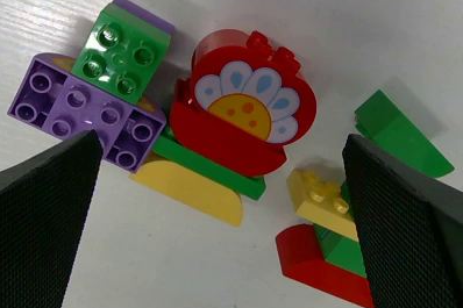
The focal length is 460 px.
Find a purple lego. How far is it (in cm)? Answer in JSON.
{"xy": [119, 1], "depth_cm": 21.8}
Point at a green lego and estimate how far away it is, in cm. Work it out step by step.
Position in the image: (119, 59)
Edge pixels: (104, 90), (139, 19)
Size in pixels = sqrt((139 - 104)**2 + (90 - 19)**2) = 79 px
Physical size ~ 3.4 cm
Distance from the camera = focal length * physical size / size in pixels = 460 * 3.4 / 79 = 19.8 cm
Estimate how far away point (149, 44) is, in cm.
19.3
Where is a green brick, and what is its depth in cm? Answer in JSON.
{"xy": [341, 251], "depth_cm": 25.0}
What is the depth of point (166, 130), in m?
0.220
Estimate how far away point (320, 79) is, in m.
0.245
